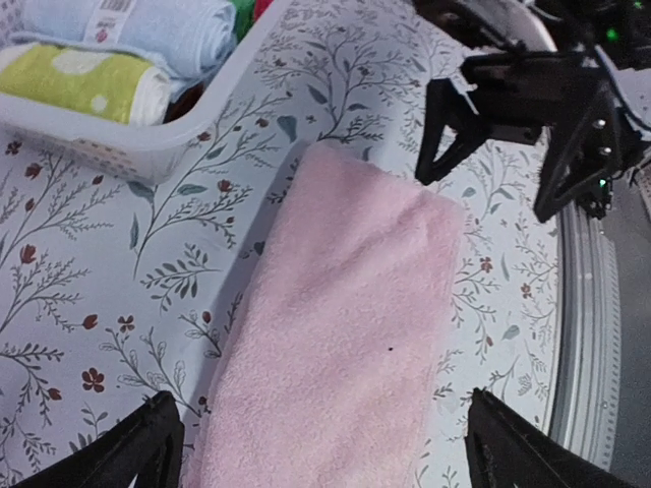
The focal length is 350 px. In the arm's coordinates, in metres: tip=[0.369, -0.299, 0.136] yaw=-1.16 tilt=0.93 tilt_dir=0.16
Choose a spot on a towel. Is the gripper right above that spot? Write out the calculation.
Towel: at (319, 401)
Going straight down, the gripper lands at: (261, 402)
Error right in the picture ~ 0.038 m
Error up in the picture ~ 0.002 m
Picture right, in the arm's axes = (cos(yaw), sin(yaw)) = (cos(-1.16), sin(-1.16)) = (0.399, -0.917)
Picture up, in the arm's axes = (-sin(yaw), cos(yaw)) = (0.917, 0.399)
Move = error right * picture right + error up * picture up = 0.038 * (0.399, -0.917) + 0.002 * (0.917, 0.399) = (0.017, -0.034) m
Target = tip + move = (0.369, -0.299) + (0.017, -0.034) = (0.386, -0.333) m
Distance to move = sqrt(0.017**2 + (-0.034)**2) = 0.038 m
Lined up (within 0.02 m)? 0.038 >= 0.02, so no
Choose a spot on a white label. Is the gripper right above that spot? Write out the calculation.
White label: at (107, 20)
Going straight down, the gripper lands at: (261, 402)
Error right in the picture ~ -0.144 m
Error up in the picture ~ 0.211 m
Picture right, in the arm's axes = (cos(yaw), sin(yaw)) = (cos(-1.16), sin(-1.16)) = (0.399, -0.917)
Picture up, in the arm's axes = (-sin(yaw), cos(yaw)) = (0.917, 0.399)
Move = error right * picture right + error up * picture up = -0.144 * (0.399, -0.917) + 0.211 * (0.917, 0.399) = (0.136, 0.216) m
Target = tip + move = (0.369, -0.299) + (0.136, 0.216) = (0.505, -0.083) m
Distance to move = sqrt(0.136**2 + 0.216**2) = 0.255 m
Lined up (within 0.02 m)? 0.255 >= 0.02, so no
